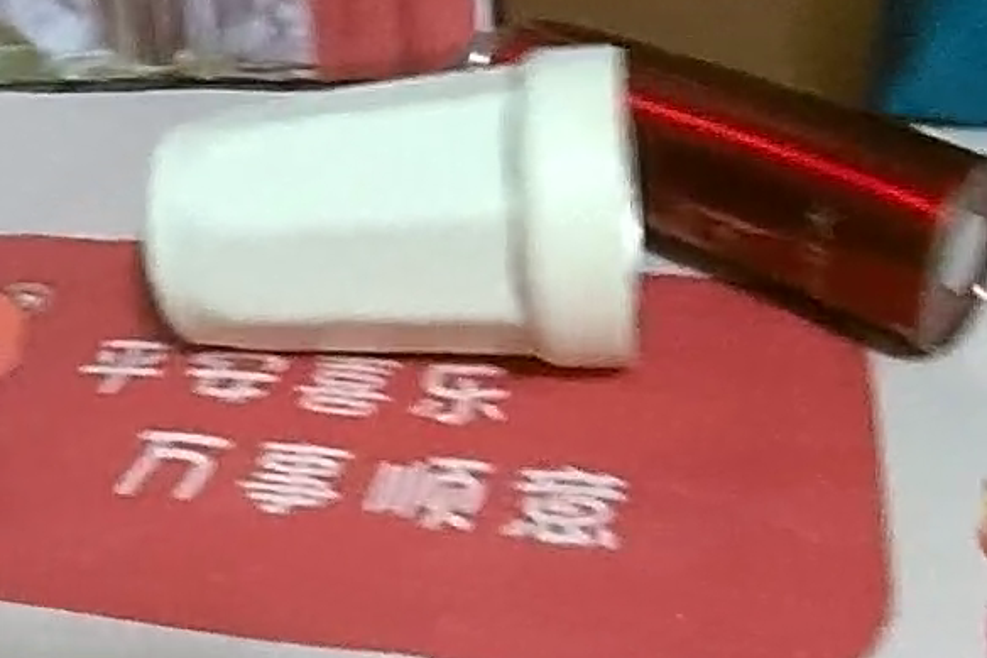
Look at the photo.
Sliding the red metallic cylinder near (861, 217) straight sideways in the image until it meets the white paper cup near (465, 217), which direction would it travel: left or right?
Left.
Sweeping your gaze from the left side of the picture, which of the red metallic cylinder near (861, 217) or the white paper cup would you notice later?
The red metallic cylinder.
